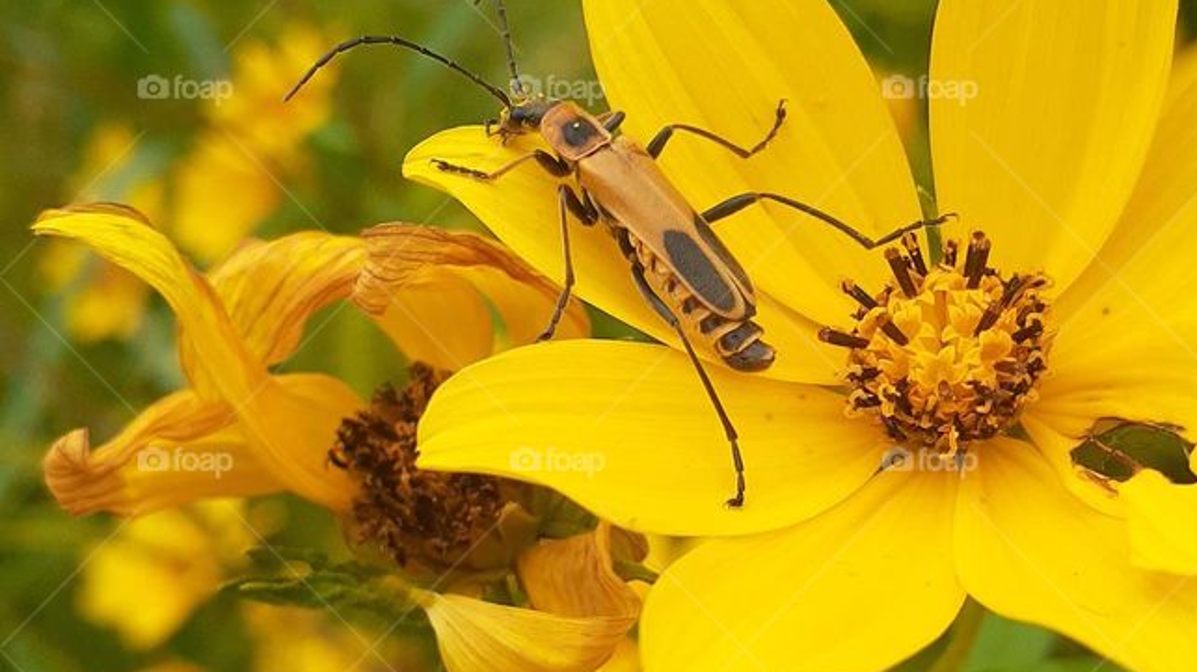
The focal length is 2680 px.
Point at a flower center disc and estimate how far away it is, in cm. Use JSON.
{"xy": [944, 345], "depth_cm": 12.0}
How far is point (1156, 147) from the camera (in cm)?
11.6
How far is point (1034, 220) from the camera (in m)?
0.121
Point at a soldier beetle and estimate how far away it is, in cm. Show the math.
Pixel: (633, 213)
Opposite edges: (365, 36), (777, 354)
Size in the image = sqrt((777 - 365)^2 + (354 - 36)^2) = 520 px
Actual size ≈ 2.2 cm
Distance from the camera = focal length * actual size / size in the image = 2680 * 2.2 / 520 = 11.3 cm
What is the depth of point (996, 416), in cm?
11.9
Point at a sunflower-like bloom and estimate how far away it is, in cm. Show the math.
Pixel: (356, 443)
Opposite edges: (75, 205), (613, 648)
Size in the image = sqrt((613 - 75)^2 + (648 - 205)^2) = 697 px
Actual size ≈ 3.0 cm
Distance from the camera = focal length * actual size / size in the image = 2680 * 3.0 / 697 = 11.5 cm
